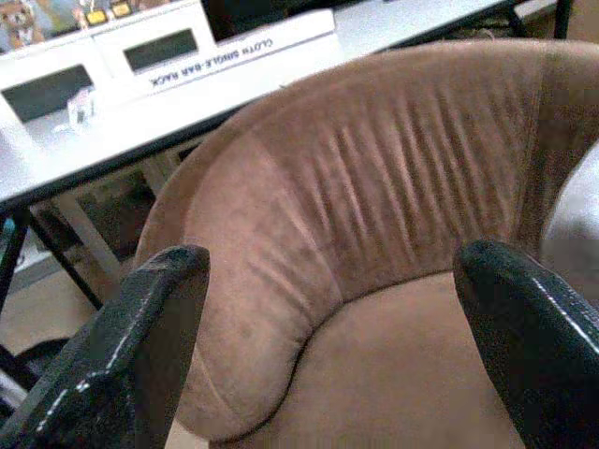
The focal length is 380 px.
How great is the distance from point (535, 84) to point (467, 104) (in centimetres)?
10.0

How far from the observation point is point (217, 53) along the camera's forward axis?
0.98 meters

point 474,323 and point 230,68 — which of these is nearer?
point 474,323

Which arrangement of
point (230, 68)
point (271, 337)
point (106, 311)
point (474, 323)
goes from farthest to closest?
point (230, 68) > point (271, 337) > point (474, 323) > point (106, 311)

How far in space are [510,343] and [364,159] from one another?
0.57 meters

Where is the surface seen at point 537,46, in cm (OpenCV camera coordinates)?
(38.0, -28.6, 61.2)

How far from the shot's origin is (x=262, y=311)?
537 millimetres

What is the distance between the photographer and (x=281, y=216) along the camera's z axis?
59.2 centimetres

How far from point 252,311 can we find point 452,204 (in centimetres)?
37.1

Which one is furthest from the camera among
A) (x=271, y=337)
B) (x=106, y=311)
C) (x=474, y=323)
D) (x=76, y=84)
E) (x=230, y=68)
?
(x=76, y=84)

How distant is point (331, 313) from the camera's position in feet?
2.20

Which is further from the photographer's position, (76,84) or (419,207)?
(76,84)

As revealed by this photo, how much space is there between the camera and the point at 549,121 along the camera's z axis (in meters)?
0.57

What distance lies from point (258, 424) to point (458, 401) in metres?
0.27

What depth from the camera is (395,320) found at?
0.62m

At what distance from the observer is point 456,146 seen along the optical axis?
2.029ft

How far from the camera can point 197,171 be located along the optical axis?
1.876 feet

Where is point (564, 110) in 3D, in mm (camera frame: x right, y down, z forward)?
(388, -167, 562)

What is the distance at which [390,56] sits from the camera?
2.177 ft

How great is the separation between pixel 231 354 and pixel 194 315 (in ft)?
1.39

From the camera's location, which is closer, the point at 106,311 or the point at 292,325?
the point at 106,311

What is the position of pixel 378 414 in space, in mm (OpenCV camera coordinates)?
(100, 248, 494)

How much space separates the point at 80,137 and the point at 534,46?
857mm
